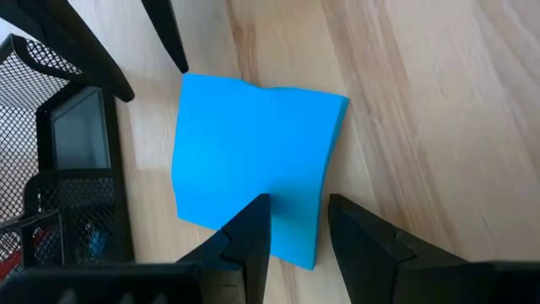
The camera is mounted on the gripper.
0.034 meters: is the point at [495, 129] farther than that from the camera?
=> Yes
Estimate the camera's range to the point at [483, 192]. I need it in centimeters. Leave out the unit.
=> 8.4
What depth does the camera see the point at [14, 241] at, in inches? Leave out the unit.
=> 6.8
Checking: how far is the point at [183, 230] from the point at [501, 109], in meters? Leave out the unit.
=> 0.147
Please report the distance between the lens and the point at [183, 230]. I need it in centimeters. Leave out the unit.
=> 14.9
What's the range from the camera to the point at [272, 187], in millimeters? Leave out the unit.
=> 107
